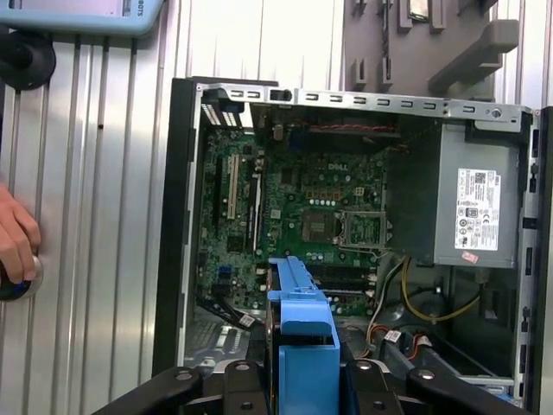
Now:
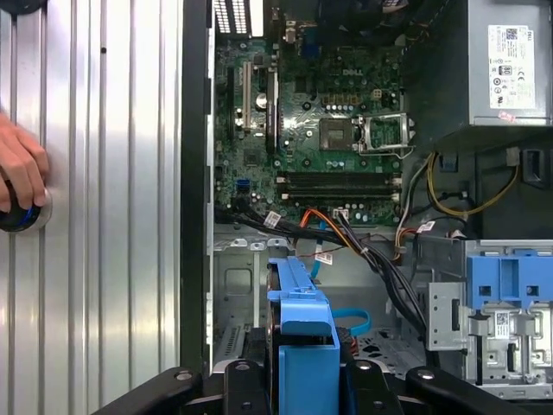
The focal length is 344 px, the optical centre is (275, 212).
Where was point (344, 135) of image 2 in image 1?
[325, 228]
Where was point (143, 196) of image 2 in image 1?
[130, 272]
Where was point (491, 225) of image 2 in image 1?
[459, 327]
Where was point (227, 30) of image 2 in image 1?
[218, 123]
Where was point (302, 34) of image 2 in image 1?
[290, 129]
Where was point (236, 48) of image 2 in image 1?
[226, 138]
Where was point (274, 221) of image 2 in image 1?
[250, 320]
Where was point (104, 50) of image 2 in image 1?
[101, 127]
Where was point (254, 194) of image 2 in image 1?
[234, 282]
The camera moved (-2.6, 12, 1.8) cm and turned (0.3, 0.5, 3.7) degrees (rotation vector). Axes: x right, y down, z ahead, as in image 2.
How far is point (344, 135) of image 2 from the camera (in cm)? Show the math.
Match in image 1: (325, 228)
Lens distortion: small
With the camera's turn undone = (325, 228) rotated by (-0.3, -0.5, -3.7) degrees = (323, 227)
Shift in y = 227 - 135 = 92 px
Pixels from centre = 227 - 212 = 15 px
Depth = (focal length × move down - pixels from centre × move ahead) / shift = (344 × 12 - 15 × 1.8) / 92 = (4128 - 27) / 92 = 4101 / 92 = 44.6 cm
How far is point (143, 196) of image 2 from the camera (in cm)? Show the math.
Match in image 1: (130, 272)
Lens distortion: small
With the camera's turn undone = (130, 272) rotated by (-0.3, -0.5, -3.7) degrees = (131, 283)
Shift in y = 283 - 196 = 87 px
Pixels from centre = 283 - 212 = 71 px
Depth = (focal length × move down - pixels from centre × move ahead) / shift = (344 × 12 - 71 × 1.8) / 87 = (4128 - 127.8) / 87 = 4000.2 / 87 = 46.0 cm
